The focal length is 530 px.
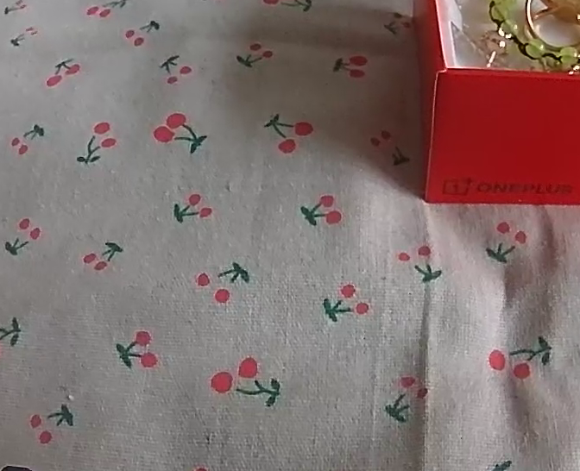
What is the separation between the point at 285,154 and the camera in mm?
203

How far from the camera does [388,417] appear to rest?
0.163m

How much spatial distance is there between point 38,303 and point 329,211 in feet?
0.311

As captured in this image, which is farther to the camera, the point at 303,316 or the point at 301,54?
the point at 301,54

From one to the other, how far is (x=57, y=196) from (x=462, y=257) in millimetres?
134

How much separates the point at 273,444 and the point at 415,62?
0.147 meters

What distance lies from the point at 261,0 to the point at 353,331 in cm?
14.3

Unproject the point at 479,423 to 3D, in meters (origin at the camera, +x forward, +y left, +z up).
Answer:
(0.160, -0.050, -0.050)

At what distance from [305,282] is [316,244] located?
0.012 meters

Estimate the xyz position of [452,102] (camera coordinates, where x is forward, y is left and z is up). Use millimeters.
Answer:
(160, -42, 35)

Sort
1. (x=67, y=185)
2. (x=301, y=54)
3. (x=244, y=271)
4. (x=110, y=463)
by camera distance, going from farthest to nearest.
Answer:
(x=301, y=54), (x=67, y=185), (x=244, y=271), (x=110, y=463)

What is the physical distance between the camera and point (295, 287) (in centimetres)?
18.2

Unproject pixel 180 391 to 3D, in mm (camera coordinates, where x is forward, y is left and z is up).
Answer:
(173, 31, -43)

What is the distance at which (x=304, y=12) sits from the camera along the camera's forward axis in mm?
239

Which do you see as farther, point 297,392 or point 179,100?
point 179,100

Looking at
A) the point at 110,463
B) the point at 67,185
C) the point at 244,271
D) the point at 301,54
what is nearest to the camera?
the point at 110,463

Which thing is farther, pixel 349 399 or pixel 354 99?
pixel 354 99

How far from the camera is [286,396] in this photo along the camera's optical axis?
0.553 ft

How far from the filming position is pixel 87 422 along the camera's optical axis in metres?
0.170

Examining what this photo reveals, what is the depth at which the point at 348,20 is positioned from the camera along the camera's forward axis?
0.238 meters

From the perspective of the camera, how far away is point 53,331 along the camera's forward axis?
0.184m

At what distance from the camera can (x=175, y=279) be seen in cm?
18.7

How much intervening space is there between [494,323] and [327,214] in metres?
0.059
